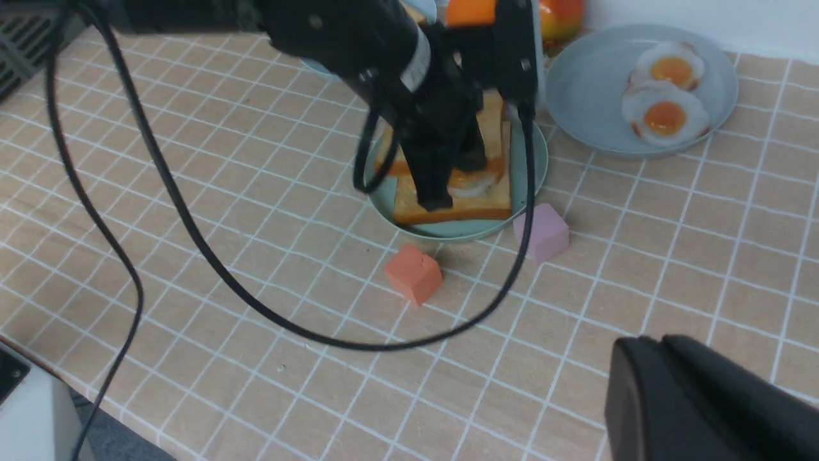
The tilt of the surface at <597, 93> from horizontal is 1°.
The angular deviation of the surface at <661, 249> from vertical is 90°.
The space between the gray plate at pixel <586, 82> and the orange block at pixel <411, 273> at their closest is 20.1 cm.
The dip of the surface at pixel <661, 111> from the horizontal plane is 8°.
